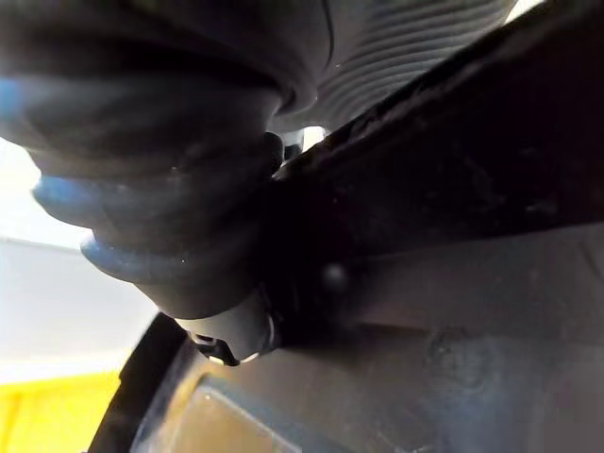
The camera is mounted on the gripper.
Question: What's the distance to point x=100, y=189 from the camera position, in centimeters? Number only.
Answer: 6.6

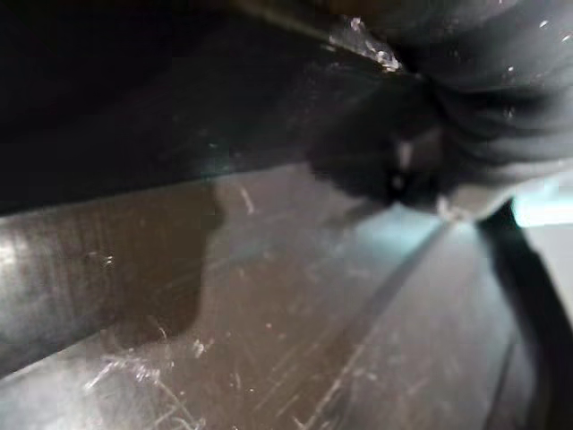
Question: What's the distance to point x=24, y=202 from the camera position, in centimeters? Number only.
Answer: 8.1

